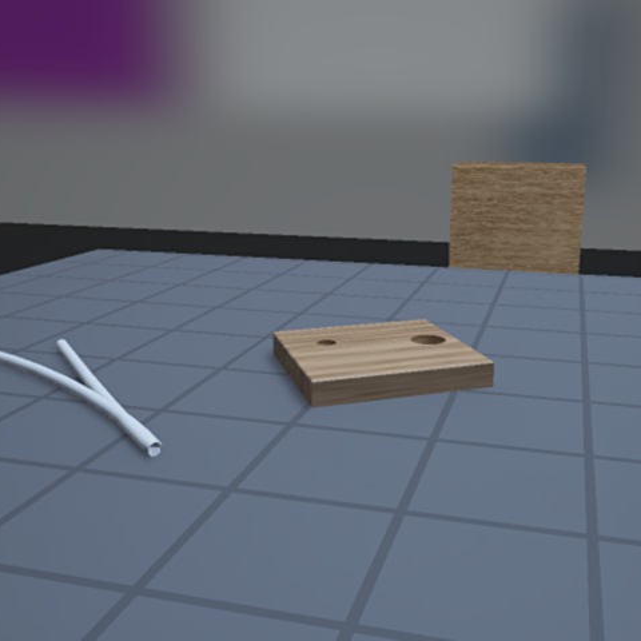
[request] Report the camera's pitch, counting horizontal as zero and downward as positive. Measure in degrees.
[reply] 15°
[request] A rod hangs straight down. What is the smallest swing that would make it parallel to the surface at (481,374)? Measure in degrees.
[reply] 0°
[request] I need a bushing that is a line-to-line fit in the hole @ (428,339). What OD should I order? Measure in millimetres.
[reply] 16 mm
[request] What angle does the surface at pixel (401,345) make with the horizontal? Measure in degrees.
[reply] 0°
